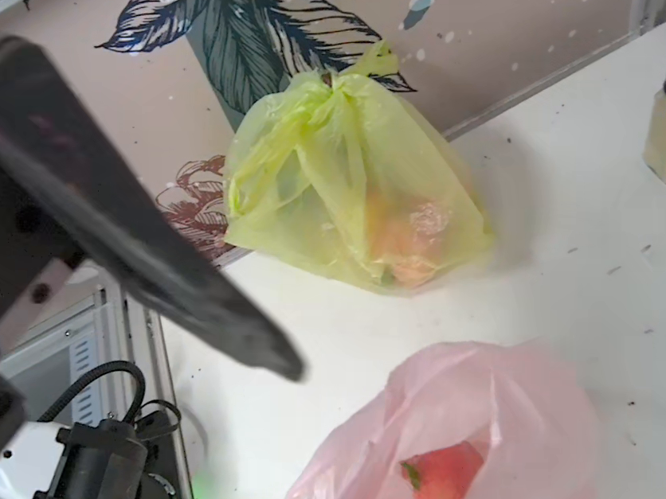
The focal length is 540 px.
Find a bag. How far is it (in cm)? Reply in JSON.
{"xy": [352, 196], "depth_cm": 51.0}
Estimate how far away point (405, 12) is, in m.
0.609
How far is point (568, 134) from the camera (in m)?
0.603
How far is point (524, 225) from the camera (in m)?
0.559
